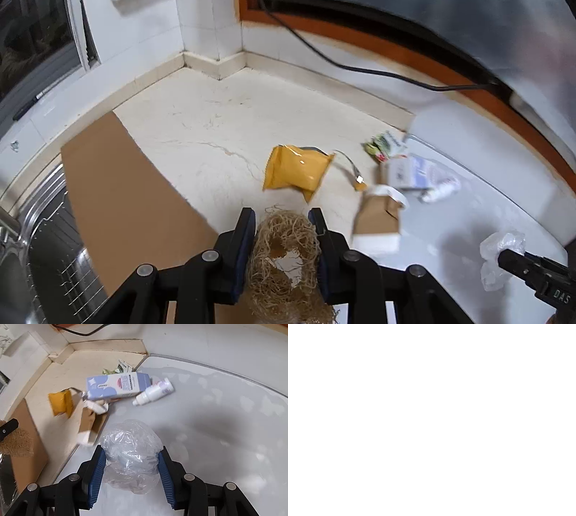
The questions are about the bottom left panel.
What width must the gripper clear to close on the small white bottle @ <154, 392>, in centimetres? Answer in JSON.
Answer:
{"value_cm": 2.5}
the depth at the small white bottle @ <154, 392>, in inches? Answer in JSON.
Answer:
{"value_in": 8.9}
